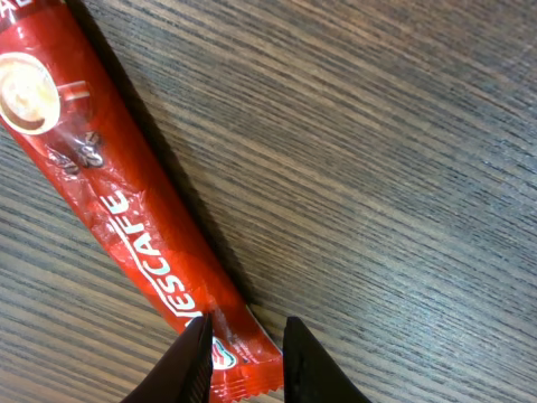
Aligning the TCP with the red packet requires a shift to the left.
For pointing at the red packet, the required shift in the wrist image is up.
